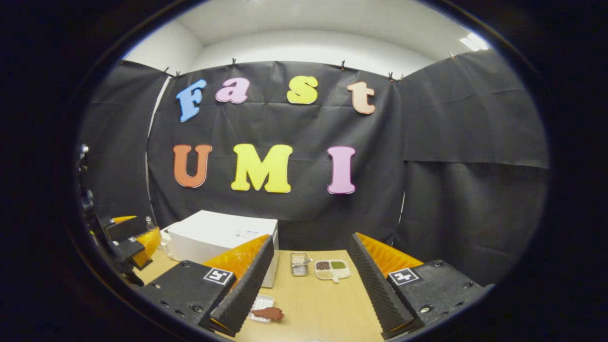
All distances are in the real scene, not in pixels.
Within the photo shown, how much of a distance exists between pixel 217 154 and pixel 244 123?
275 mm

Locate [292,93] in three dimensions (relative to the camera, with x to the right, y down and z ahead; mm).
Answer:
(-77, -576, 933)

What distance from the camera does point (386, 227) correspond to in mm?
934

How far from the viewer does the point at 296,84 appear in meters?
0.93

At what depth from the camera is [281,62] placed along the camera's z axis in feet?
2.99

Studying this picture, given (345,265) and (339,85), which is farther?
(339,85)

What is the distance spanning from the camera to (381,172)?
946mm

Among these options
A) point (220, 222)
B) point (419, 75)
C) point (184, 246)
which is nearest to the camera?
point (184, 246)

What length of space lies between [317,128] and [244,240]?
79.3cm

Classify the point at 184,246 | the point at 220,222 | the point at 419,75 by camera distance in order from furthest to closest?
the point at 419,75 → the point at 220,222 → the point at 184,246

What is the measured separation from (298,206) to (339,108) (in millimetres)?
752

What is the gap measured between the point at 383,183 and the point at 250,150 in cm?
87.4

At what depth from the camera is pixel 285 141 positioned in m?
0.94

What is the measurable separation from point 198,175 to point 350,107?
1123 mm

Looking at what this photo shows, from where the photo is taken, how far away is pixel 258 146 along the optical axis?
92.7 cm

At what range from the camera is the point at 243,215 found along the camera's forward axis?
90.2 centimetres

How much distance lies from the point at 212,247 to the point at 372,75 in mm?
1527

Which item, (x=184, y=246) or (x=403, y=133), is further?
(x=403, y=133)

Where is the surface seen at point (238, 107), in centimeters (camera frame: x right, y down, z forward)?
(-42.7, -46.9, 90.2)

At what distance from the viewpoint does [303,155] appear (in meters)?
0.94

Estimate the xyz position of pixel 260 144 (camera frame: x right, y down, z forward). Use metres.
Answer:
(-0.266, -0.180, 0.928)

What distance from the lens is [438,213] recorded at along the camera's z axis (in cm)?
60.9
